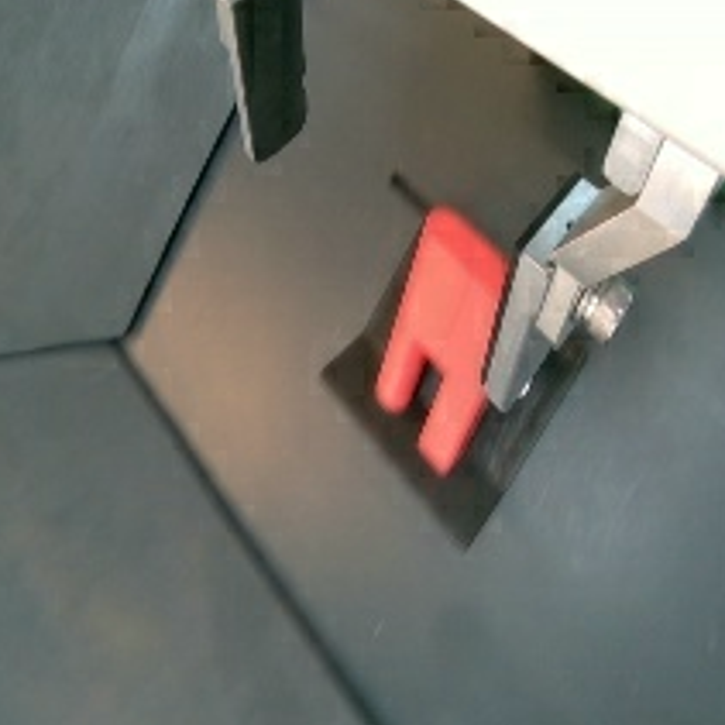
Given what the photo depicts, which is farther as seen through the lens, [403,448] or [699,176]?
[403,448]

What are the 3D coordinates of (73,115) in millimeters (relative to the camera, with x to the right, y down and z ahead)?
(-215, -138, 389)

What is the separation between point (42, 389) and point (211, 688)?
229 millimetres

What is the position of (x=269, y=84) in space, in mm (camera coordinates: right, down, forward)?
(-26, -59, 148)

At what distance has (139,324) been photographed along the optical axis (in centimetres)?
45.1

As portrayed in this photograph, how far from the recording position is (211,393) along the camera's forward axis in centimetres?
42.0

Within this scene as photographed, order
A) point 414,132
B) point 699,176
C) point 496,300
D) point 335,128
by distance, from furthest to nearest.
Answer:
point 335,128 > point 414,132 > point 496,300 > point 699,176

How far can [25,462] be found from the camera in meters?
0.400

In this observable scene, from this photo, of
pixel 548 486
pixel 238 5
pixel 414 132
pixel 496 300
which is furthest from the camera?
pixel 414 132

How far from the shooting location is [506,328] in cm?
11.9

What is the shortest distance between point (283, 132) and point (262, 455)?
0.879ft

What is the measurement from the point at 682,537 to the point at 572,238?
25.3 cm

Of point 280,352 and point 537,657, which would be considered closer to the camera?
point 537,657

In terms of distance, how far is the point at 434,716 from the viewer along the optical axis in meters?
0.347

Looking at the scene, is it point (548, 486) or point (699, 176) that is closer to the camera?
point (699, 176)

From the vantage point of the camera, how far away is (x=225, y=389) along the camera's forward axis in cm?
41.5

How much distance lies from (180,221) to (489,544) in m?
0.302

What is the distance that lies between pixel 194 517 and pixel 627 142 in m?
0.371

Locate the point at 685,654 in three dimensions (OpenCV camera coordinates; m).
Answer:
(0.175, 0.119, 0.294)

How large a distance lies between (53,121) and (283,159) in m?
0.172

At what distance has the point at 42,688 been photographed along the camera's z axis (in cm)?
33.7

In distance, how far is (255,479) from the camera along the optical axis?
40.2 centimetres

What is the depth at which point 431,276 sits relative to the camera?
0.274 metres
